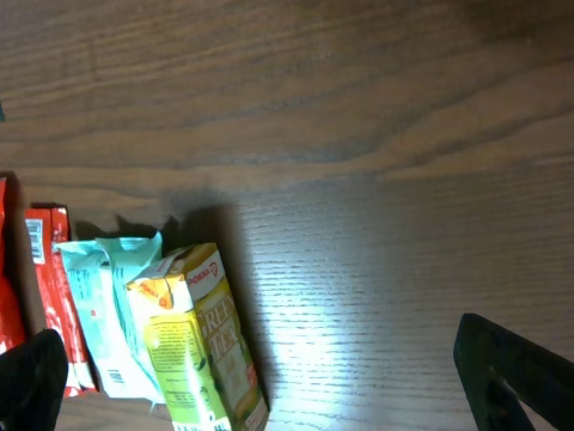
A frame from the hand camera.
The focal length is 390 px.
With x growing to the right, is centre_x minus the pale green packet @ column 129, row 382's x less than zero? no
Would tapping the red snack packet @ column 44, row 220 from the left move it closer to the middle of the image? yes
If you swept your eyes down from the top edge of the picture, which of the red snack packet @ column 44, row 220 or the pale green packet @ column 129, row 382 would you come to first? the red snack packet
